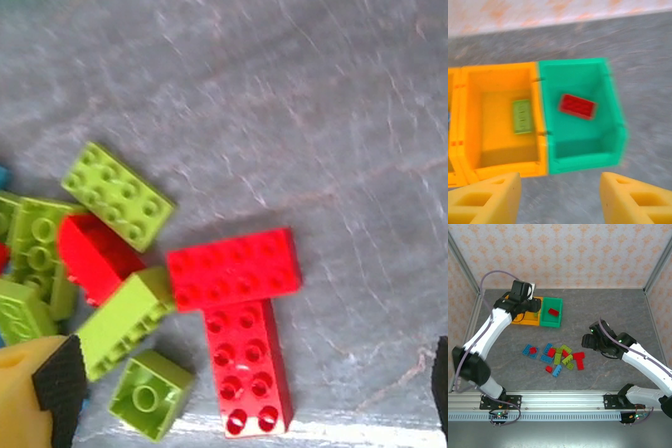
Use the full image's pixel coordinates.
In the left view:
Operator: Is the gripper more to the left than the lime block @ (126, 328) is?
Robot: No
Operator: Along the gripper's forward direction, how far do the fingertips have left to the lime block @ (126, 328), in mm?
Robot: 117 millimetres
